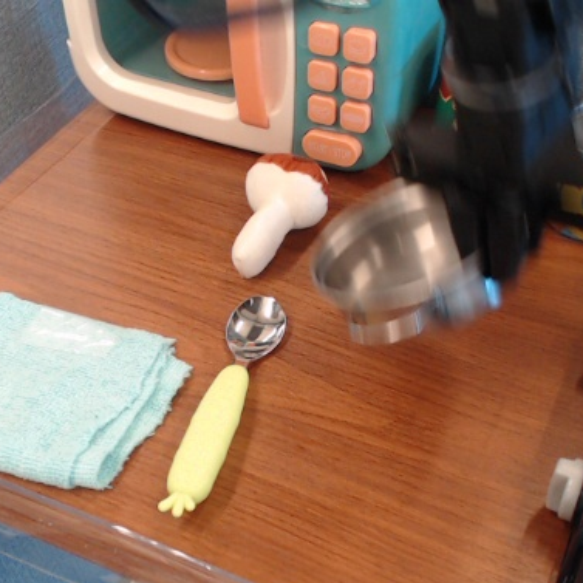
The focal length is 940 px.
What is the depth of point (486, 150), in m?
0.355
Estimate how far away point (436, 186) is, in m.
0.398
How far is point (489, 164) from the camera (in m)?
0.359
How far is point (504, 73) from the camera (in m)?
0.322
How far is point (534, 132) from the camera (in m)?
0.349
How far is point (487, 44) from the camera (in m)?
0.317
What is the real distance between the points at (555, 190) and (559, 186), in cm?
0.2
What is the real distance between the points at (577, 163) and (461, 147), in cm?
4.4
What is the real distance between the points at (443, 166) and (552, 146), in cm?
4.9
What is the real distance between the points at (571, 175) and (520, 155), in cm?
2.2
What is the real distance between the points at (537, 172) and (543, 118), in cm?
2.0
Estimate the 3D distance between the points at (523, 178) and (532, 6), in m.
0.070
